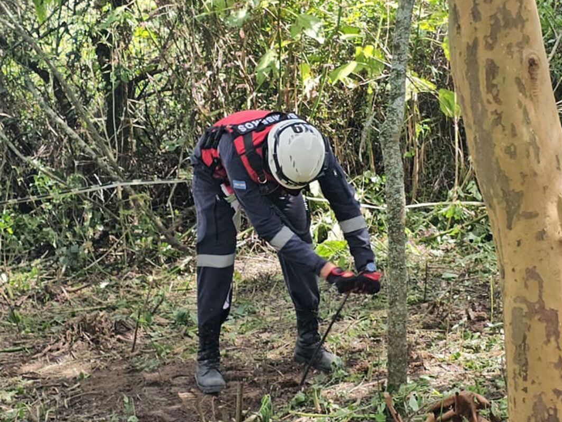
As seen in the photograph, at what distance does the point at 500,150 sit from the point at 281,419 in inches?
73.7

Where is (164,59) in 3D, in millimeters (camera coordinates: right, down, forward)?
(-934, -1218, 6473)

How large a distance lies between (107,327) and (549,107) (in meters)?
3.58

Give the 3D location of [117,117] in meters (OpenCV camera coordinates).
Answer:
(-1.37, -0.78, 6.78)

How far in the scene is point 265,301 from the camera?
5686 mm

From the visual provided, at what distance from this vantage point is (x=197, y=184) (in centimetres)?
427

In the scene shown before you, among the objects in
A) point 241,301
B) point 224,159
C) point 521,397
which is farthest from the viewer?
point 241,301

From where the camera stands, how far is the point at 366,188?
22.1 ft

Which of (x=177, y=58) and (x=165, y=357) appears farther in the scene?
(x=177, y=58)

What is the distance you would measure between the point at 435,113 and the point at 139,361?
356cm

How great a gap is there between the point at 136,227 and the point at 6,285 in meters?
1.09

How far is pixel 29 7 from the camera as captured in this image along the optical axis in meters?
6.21

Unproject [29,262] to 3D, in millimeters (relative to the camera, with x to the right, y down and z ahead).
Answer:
(-2094, 430, 6739)

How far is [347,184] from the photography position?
13.4ft

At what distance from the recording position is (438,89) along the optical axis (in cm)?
660

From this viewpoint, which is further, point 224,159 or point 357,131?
point 357,131

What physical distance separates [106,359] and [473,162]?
310cm

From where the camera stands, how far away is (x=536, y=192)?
88.1 inches

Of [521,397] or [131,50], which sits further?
[131,50]

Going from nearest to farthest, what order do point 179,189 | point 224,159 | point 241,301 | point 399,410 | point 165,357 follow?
point 399,410 < point 224,159 < point 165,357 < point 241,301 < point 179,189

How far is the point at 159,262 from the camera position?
6.63 metres

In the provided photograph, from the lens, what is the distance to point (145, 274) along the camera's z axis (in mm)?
6474

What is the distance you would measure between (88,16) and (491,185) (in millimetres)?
5086
